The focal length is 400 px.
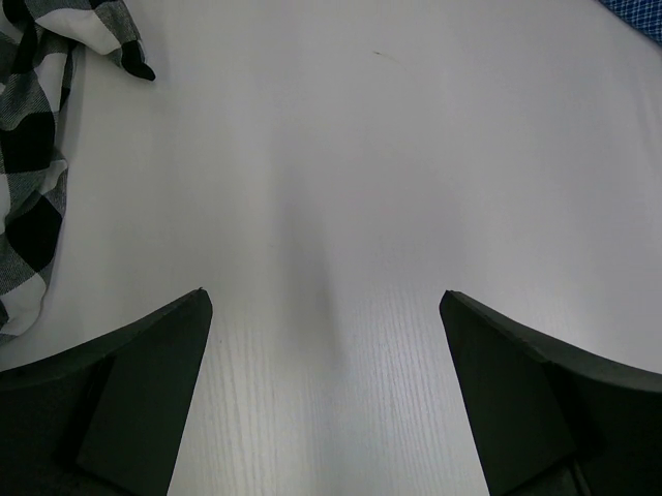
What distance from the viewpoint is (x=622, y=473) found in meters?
0.063

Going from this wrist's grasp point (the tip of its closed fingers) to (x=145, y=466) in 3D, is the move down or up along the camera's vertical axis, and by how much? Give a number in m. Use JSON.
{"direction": "down", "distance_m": 0.034}

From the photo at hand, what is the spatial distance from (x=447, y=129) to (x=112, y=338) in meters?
0.308

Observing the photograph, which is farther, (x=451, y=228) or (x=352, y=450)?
(x=451, y=228)

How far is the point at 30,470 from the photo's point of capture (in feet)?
0.210

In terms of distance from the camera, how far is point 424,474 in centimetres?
29.2

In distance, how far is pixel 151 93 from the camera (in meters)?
0.330

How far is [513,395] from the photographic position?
0.312 ft

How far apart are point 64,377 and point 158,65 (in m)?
0.331

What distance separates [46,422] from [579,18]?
46.7cm

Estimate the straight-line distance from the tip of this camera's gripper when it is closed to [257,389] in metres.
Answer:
0.177

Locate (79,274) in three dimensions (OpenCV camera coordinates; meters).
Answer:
(-0.193, 0.017, 0.304)

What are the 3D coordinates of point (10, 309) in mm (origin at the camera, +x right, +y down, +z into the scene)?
(-224, 40, 278)

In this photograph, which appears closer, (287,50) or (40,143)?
(40,143)

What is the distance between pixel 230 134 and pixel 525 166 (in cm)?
24.6

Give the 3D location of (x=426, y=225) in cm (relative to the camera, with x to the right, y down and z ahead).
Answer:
(7.5, -2.1, 32.2)

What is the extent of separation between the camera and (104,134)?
0.322 metres

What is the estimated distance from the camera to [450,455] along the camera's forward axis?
0.967ft

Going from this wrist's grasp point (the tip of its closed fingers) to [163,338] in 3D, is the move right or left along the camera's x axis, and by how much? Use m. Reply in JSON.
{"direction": "left", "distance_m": 0.044}

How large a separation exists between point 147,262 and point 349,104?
206mm

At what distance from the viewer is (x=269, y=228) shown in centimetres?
31.6

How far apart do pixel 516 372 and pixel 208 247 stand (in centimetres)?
26.0

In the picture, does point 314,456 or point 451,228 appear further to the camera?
point 451,228

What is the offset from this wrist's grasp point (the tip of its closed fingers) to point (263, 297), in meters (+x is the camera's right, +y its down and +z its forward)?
(-0.051, 0.015, 0.158)

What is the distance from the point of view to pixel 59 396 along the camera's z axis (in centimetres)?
6.8
